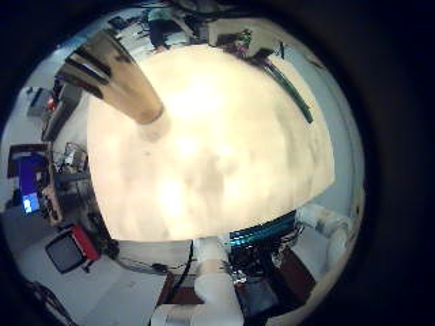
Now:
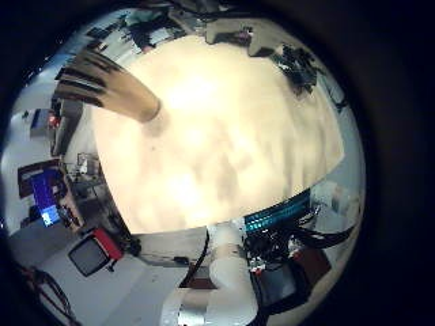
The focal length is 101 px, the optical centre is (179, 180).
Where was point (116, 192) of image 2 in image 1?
[101, 192]
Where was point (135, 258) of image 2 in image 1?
[112, 261]
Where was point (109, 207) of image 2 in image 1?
[90, 204]
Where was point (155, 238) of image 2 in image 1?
[134, 243]
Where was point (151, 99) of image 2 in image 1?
[154, 101]
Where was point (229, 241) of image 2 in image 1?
[215, 257]
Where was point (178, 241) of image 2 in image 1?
[158, 248]
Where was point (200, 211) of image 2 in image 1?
[186, 223]
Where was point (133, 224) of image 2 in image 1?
[117, 230]
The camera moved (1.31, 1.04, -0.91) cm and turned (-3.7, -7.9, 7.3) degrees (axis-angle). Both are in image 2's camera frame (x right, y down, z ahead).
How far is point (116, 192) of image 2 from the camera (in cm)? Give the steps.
In image 1: (101, 192)
Lens distortion: too large to triangulate
Estimated depth ≈ 39.9 cm
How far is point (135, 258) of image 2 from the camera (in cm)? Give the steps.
In image 1: (112, 261)
Lens distortion: too large to triangulate
Estimated depth ≈ 156.7 cm
